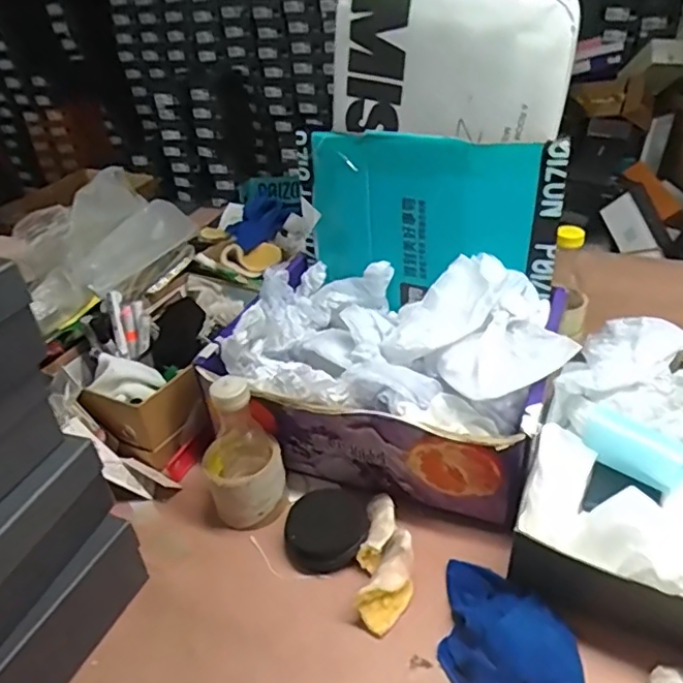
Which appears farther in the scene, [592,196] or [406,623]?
[592,196]

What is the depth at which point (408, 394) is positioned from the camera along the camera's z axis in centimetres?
66.7

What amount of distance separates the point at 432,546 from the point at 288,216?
0.680 meters

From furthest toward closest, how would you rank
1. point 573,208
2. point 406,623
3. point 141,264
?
point 573,208 > point 141,264 > point 406,623

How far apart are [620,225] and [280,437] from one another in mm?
2042

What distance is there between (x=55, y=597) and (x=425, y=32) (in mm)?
706

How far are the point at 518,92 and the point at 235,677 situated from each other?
26.91 inches

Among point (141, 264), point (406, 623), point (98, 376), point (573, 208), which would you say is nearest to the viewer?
point (406, 623)

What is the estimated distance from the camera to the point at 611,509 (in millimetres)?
549

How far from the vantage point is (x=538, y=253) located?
78.0 cm

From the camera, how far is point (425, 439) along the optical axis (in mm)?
641

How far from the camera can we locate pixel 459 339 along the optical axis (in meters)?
0.686

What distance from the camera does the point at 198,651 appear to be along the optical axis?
60.0 centimetres

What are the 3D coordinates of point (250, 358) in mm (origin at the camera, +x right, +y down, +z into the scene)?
(-113, 21, 748)

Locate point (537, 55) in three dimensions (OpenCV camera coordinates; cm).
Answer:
(21.4, -31.2, 65.2)

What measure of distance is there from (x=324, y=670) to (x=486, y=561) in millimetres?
201

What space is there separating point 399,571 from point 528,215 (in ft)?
1.484

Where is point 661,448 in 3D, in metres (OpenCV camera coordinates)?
(0.342, 0.115, 0.641)

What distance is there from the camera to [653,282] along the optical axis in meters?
1.037

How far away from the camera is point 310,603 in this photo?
0.628m

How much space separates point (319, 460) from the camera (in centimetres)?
73.4

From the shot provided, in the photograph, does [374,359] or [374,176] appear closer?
[374,359]

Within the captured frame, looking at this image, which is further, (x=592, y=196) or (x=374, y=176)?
(x=592, y=196)
